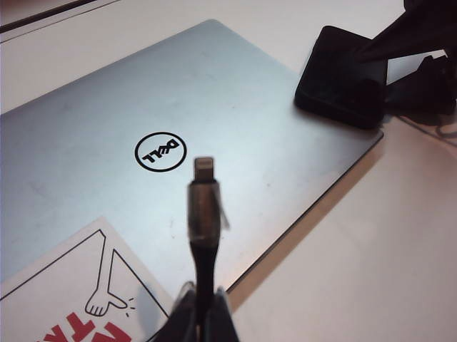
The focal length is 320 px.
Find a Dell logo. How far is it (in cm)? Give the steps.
Position in the image: (161, 151)
Edges: (135, 152), (186, 152)
Apparent size = 186 − 135 = 51 px
Real size ≈ 3.9 cm
Distance from the camera = focal length × real size / apparent size = 320 × 3.9 / 51 = 24.5 cm
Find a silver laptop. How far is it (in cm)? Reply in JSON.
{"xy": [105, 146], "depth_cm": 25.6}
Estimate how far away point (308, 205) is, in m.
0.242
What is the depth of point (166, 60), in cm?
32.1
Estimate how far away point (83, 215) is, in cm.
22.1
